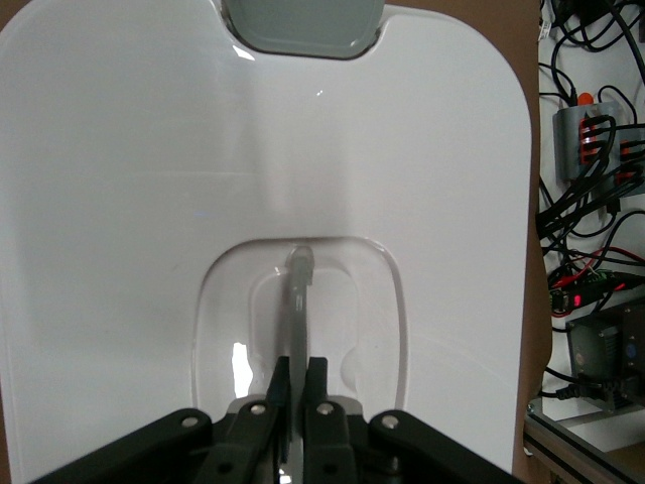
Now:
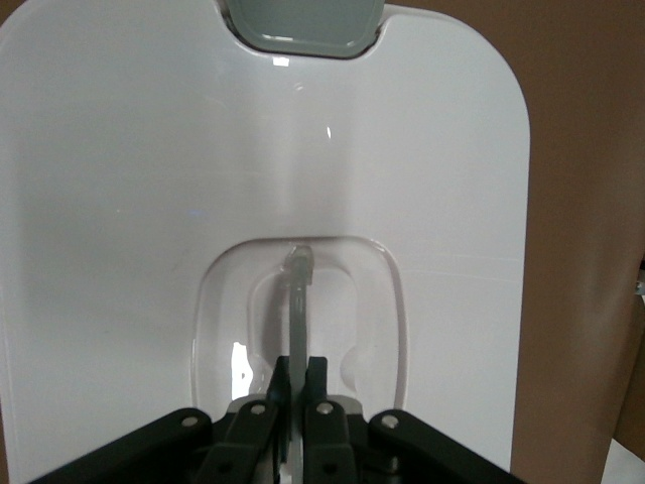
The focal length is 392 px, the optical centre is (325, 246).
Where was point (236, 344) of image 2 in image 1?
moved
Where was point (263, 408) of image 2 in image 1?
on the gripper
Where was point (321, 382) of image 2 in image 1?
on the gripper
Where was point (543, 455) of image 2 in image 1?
out of view
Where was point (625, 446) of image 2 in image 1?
out of view
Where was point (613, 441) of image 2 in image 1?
out of view
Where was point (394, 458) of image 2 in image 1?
on the gripper
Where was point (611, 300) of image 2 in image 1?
hidden
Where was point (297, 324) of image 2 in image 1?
moved
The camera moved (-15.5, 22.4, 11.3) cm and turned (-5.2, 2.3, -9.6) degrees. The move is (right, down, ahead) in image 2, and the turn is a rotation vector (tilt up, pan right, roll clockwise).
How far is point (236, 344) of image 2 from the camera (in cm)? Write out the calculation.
In image 1: it moved, so can't triangulate
Depth by eye ≈ 18.4 cm
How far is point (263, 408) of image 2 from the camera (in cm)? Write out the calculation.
In image 1: it moves with the camera, so can't triangulate
Depth by eye ≈ 11.9 cm
